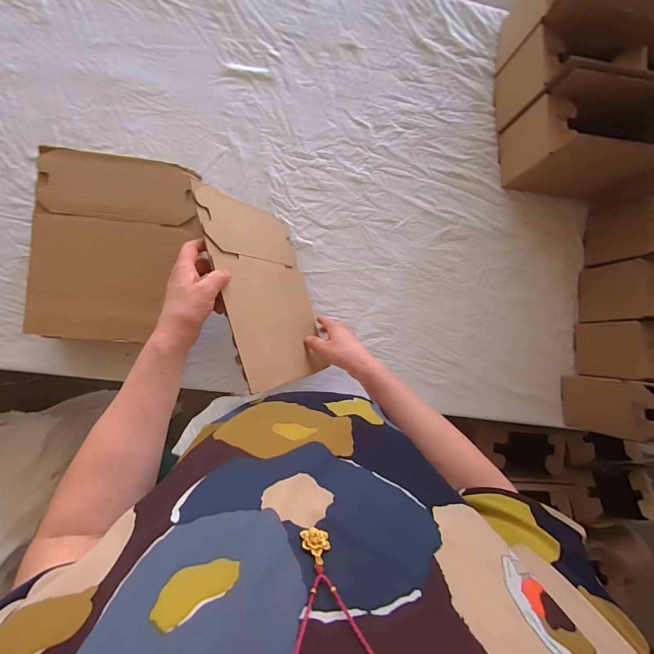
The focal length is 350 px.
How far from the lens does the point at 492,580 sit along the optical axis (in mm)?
204

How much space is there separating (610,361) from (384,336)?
1.427 ft

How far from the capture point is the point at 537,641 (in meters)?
0.175

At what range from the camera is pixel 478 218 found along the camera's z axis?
73.3 cm

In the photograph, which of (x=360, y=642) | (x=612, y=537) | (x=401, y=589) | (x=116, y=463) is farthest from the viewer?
(x=612, y=537)

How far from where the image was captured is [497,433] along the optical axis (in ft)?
2.613

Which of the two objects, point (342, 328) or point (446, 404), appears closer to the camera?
point (342, 328)

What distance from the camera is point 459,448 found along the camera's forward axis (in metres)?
0.401

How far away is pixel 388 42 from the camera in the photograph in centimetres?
70.9

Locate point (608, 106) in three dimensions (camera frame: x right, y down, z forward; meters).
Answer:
(0.513, -0.403, 0.666)

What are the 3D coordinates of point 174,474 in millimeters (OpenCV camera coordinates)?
(-127, 123, 281)

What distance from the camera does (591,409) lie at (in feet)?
2.210

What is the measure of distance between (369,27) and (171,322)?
71.3 centimetres

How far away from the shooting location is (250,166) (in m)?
0.660

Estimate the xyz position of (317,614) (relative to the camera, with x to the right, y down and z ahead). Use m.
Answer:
(-0.005, 0.140, 0.166)

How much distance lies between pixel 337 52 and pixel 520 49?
0.339 meters

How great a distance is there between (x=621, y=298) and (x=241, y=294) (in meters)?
0.708

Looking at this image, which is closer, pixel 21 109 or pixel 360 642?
pixel 360 642

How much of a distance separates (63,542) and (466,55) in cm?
100.5

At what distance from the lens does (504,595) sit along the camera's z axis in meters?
0.196

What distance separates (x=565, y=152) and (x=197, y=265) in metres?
0.647

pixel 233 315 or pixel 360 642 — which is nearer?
pixel 360 642

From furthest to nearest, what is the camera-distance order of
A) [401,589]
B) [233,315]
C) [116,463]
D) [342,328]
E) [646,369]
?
[646,369] > [342,328] > [233,315] > [116,463] > [401,589]
